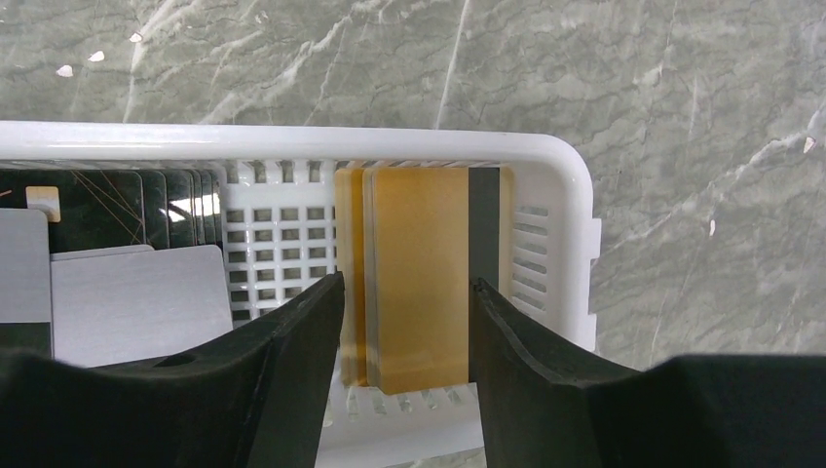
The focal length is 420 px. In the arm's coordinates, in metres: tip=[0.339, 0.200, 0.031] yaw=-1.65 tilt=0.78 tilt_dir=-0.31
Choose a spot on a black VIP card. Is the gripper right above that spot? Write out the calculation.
Black VIP card: at (90, 200)
Where the gripper would land: (404, 285)
Error right in the image ≈ -0.099 m
Error up in the image ≈ 0.031 m
Image right, in the arm's axes = (cos(yaw), sin(yaw)) = (cos(-1.65), sin(-1.65)) = (-0.079, -0.997)
Image up, in the arm's axes = (-sin(yaw), cos(yaw)) = (0.997, -0.079)
Move = error right · image right + error up · image up = -0.099 · (-0.079, -0.997) + 0.031 · (0.997, -0.079) = (0.039, 0.096) m
New position = tip + move = (0.339, 0.200) + (0.039, 0.096) = (0.378, 0.296) m
Distance to move = √(0.039² + 0.096²) = 0.104 m
Lined up (within 0.02 m)? 0.104 ≥ 0.02, so no
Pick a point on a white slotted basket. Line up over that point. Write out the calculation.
White slotted basket: at (386, 429)
Where the gripper would land: (404, 285)
Error right in the image ≈ -0.007 m
Error up in the image ≈ -0.054 m
Image right, in the arm's axes = (cos(yaw), sin(yaw)) = (cos(-1.65), sin(-1.65)) = (-0.079, -0.997)
Image up, in the arm's axes = (-sin(yaw), cos(yaw)) = (0.997, -0.079)
Move = error right · image right + error up · image up = -0.007 · (-0.079, -0.997) + (-0.054) · (0.997, -0.079) = (-0.053, 0.011) m
New position = tip + move = (0.339, 0.200) + (-0.053, 0.011) = (0.286, 0.211) m
Distance to move = √((-0.053)² + 0.011²) = 0.054 m
Lined up already (within 0.02 m)? 0.054 ≥ 0.02, so no
